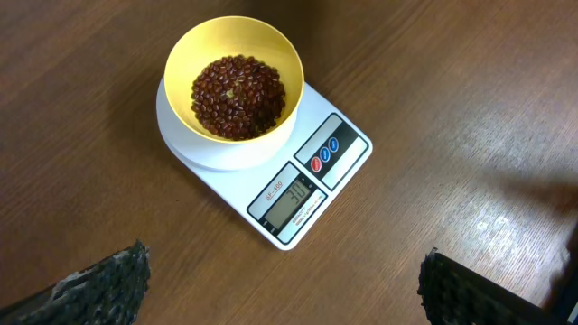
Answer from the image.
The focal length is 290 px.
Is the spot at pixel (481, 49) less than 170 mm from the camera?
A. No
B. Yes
A.
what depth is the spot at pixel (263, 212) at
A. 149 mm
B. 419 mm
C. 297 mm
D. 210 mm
C.
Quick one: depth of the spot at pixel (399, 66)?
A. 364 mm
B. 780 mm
A.
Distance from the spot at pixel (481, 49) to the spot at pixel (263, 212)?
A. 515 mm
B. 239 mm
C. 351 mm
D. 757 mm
C.
